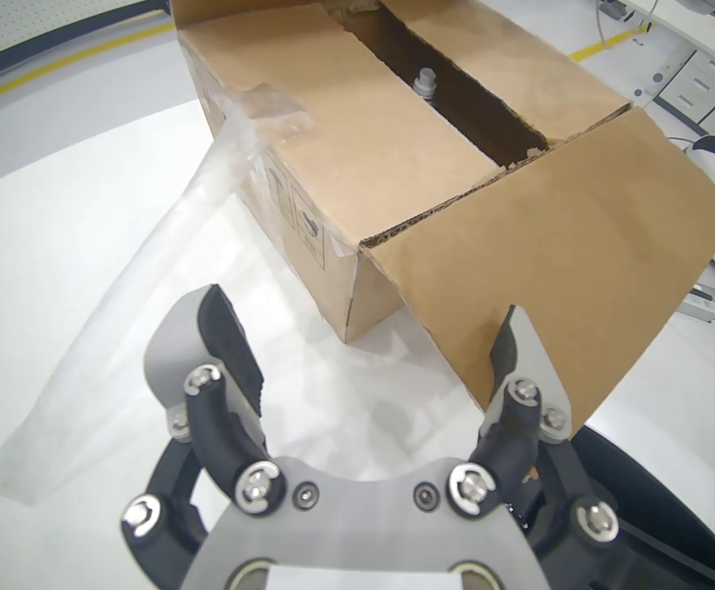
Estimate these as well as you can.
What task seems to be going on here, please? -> A gripper appears to be handling or unpacking a cardboard box that has a strip of clear tape hanging off it.
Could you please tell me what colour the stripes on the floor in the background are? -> Yellow
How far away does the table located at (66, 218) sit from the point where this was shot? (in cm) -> 30.9cm
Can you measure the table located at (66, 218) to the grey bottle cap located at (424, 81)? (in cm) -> 41.3cm
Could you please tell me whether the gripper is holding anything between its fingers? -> No, the gripper's fingers are open and nothing is held between them.
